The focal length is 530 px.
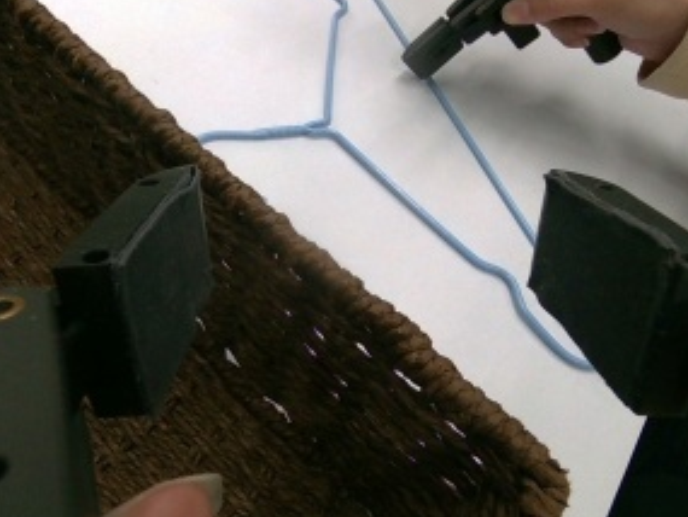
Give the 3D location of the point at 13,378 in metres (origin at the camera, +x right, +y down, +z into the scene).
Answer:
(-0.039, 0.014, 0.061)

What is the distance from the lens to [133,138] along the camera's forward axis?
168 millimetres

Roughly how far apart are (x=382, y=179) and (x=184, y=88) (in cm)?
14.1

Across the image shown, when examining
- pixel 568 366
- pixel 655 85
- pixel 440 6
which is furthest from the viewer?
pixel 440 6

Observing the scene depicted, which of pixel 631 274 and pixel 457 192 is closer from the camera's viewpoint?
pixel 631 274

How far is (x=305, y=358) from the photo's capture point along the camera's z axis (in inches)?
6.84

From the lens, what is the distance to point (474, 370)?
273 mm

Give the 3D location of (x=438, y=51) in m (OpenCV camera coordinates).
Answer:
(0.067, -0.147, 0.372)

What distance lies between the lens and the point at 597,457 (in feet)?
0.86

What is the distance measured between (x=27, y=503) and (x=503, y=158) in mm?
368

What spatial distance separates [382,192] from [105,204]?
0.534 ft

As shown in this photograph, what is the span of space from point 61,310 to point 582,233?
0.09 meters

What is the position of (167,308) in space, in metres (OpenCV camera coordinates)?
(-0.031, 0.009, 0.091)

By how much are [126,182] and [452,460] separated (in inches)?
5.84

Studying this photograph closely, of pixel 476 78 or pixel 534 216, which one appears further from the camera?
pixel 476 78

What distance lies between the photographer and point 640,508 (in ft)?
0.92

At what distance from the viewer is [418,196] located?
0.33 meters

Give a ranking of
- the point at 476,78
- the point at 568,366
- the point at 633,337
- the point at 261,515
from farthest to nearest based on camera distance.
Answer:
the point at 476,78 > the point at 568,366 > the point at 261,515 > the point at 633,337

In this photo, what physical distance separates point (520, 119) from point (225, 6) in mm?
242

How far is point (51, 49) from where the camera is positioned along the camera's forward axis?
172 millimetres

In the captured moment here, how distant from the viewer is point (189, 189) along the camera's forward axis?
0.10 m

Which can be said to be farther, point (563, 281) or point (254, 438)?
point (254, 438)

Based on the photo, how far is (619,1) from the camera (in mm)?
317
